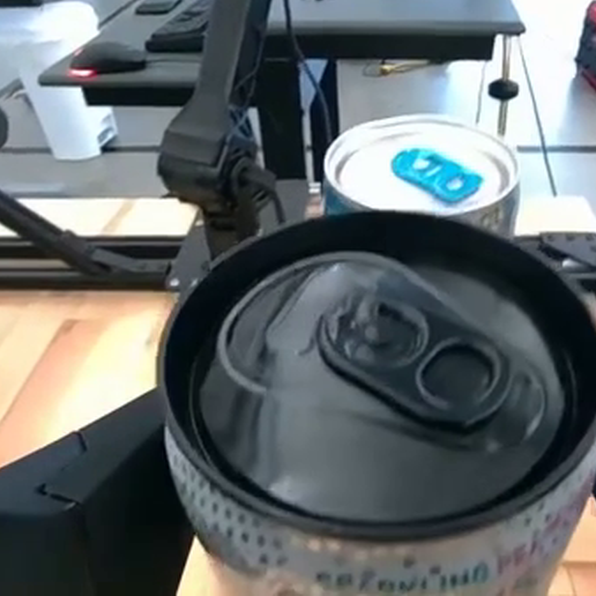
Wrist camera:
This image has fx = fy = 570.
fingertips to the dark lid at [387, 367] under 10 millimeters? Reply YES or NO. NO
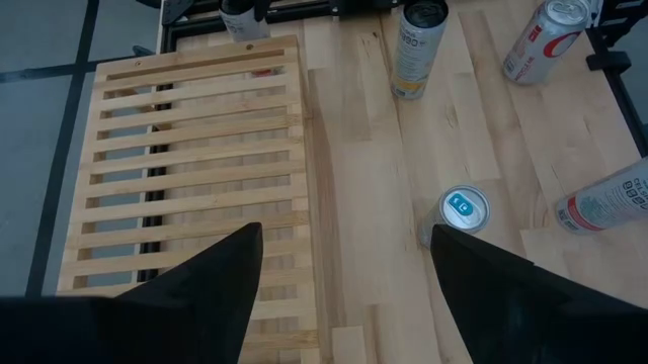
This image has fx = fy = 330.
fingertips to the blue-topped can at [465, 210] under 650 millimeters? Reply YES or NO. YES
